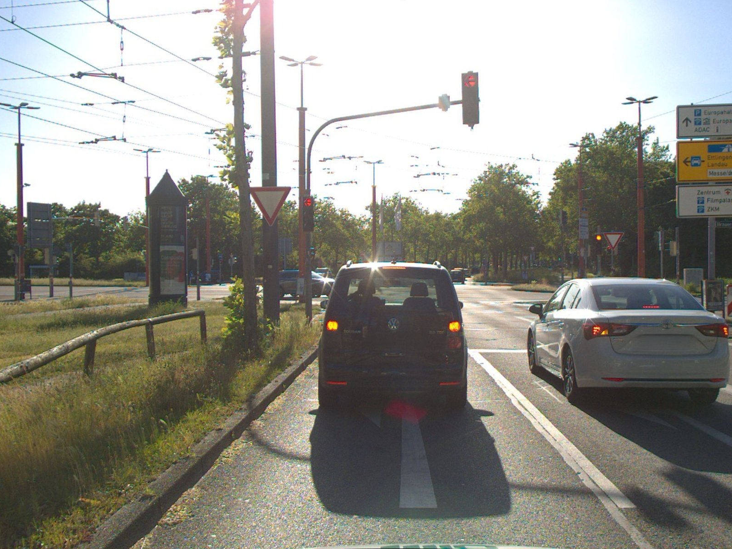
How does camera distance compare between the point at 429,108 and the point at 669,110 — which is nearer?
the point at 429,108

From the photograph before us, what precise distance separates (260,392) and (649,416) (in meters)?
4.38

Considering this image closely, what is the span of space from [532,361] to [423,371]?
14.6 feet

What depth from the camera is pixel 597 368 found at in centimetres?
820

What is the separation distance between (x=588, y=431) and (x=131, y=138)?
18.3 metres

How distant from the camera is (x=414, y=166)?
1466 inches

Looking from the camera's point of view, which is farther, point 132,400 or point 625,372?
point 625,372

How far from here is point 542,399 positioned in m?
8.83

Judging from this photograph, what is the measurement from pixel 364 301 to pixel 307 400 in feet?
5.07

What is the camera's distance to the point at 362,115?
17.7 m

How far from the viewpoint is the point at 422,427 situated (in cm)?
750

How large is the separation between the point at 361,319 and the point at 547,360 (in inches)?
153

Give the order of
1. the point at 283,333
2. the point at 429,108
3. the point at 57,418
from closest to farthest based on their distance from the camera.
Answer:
the point at 57,418 → the point at 283,333 → the point at 429,108

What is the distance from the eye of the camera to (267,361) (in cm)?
1154

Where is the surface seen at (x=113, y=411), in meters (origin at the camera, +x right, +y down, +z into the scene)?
(-2.33, 1.21, 6.94)

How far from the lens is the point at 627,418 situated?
7819mm

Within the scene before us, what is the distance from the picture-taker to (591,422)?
7579 millimetres

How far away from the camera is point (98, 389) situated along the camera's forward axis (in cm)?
725

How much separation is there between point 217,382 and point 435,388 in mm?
2589

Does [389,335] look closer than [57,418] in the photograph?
No

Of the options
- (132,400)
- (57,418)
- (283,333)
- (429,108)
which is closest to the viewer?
(57,418)

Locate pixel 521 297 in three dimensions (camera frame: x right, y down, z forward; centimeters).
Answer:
(912, 127, 4304)

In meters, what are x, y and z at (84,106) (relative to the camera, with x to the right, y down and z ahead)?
(-8.43, -4.81, 22.59)
